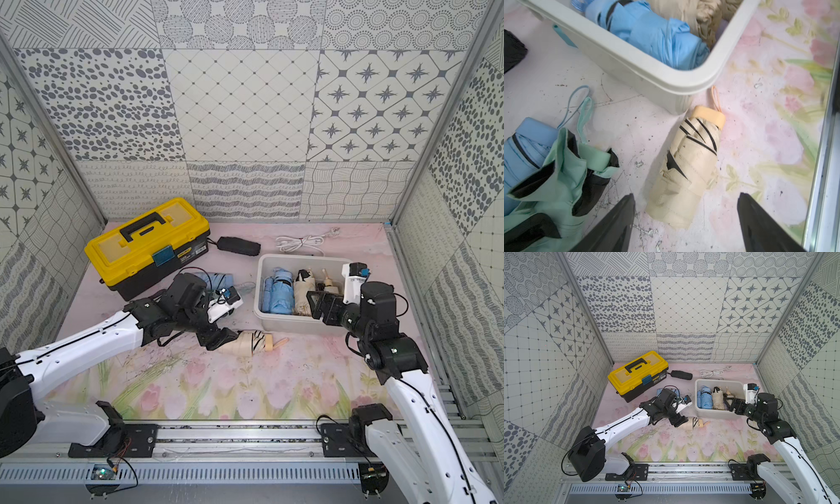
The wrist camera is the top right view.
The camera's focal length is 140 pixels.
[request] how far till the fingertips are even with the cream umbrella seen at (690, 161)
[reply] 8.0 cm.
